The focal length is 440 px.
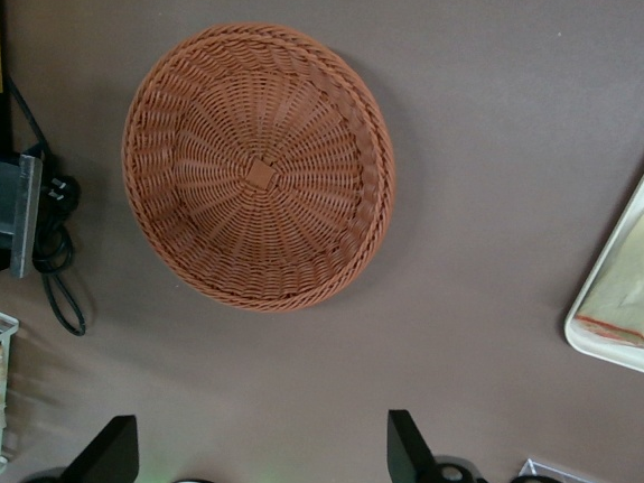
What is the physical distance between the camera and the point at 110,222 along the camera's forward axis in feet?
1.855

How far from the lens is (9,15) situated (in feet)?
1.669

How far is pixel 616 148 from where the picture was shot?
423 millimetres

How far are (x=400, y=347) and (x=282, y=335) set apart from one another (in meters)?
0.151

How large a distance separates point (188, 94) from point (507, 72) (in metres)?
0.328

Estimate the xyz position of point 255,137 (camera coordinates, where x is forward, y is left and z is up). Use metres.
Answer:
(0.485, 0.073, 0.115)

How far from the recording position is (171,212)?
512 millimetres

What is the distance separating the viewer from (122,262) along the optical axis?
0.580 meters

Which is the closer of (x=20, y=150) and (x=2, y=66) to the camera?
(x=2, y=66)

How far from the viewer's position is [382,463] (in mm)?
592

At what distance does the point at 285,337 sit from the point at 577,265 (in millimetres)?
353

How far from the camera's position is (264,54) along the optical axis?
0.431 m

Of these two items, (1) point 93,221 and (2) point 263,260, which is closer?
(2) point 263,260

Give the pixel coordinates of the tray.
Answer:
(618, 345)

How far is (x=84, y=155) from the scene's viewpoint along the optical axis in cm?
54.3

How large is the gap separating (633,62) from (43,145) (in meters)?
0.651

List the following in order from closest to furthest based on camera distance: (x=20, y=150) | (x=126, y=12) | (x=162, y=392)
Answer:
1. (x=126, y=12)
2. (x=20, y=150)
3. (x=162, y=392)

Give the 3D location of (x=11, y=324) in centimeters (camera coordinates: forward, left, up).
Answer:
(64.7, 46.5, -12.4)
